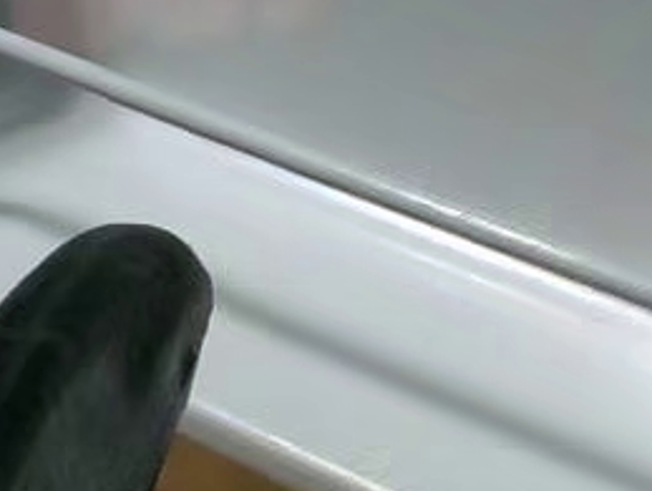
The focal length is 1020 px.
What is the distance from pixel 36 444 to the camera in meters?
0.07

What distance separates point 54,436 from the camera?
0.234 ft

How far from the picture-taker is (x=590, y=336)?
186 millimetres

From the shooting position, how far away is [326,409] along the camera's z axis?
0.17 meters

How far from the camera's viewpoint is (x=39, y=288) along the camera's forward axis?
91 mm

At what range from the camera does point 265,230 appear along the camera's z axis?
0.21 m

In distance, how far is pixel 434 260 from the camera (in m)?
0.20

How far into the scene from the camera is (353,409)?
0.563 feet
